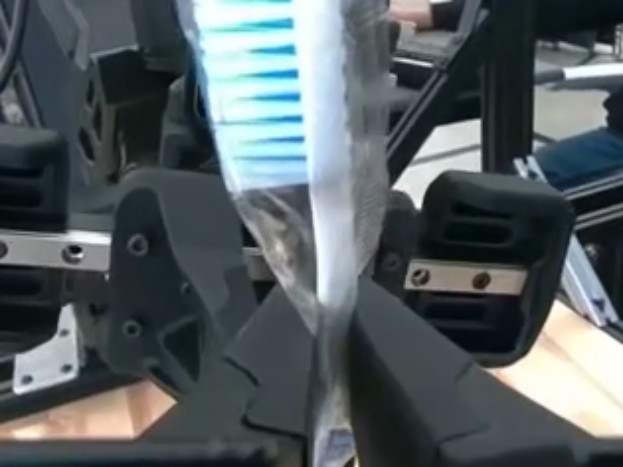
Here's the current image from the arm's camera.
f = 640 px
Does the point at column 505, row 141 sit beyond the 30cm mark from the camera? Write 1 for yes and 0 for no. 1
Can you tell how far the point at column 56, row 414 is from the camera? 51.3cm
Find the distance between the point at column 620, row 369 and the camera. 49.8cm
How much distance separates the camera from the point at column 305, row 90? 8.4cm
